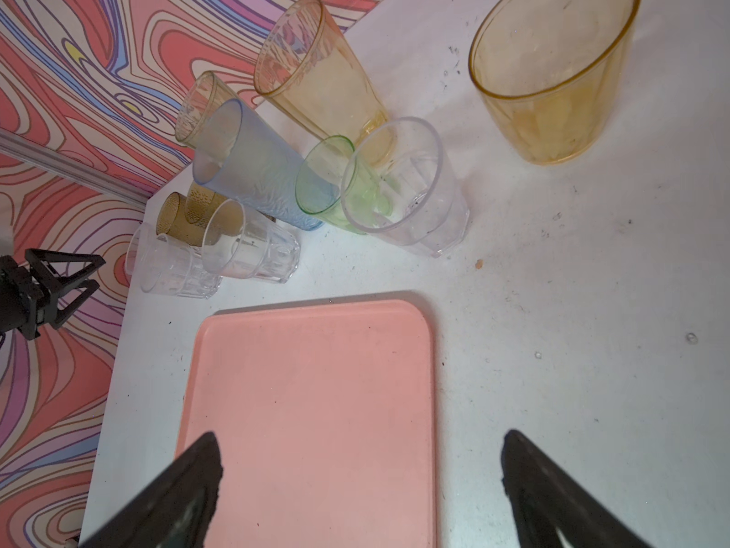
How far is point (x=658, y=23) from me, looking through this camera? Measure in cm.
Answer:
Roughly 22.8cm.
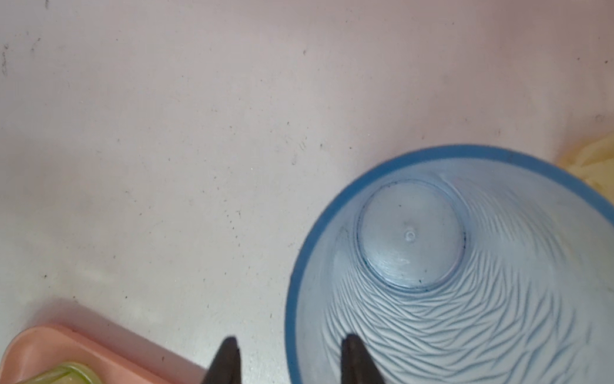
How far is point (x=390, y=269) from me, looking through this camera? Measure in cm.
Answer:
Roughly 23.3cm.
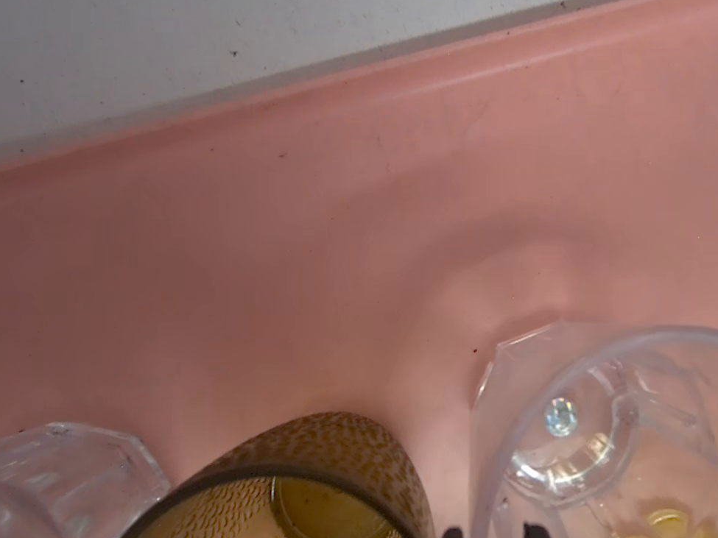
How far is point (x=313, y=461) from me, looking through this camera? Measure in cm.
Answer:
Roughly 11.2cm.
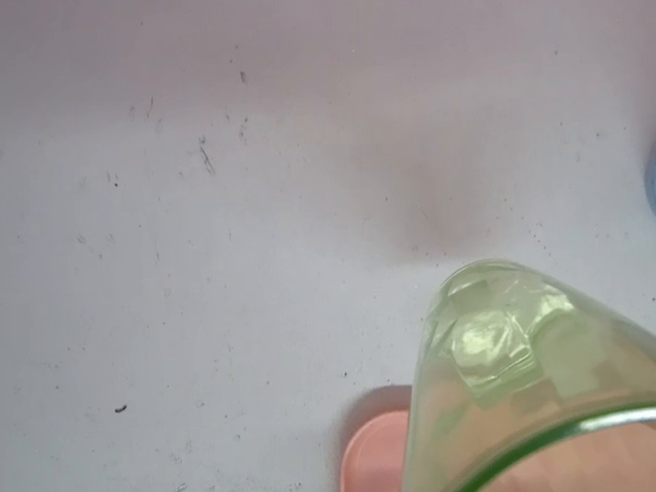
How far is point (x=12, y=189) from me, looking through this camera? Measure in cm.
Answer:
Roughly 32.0cm.
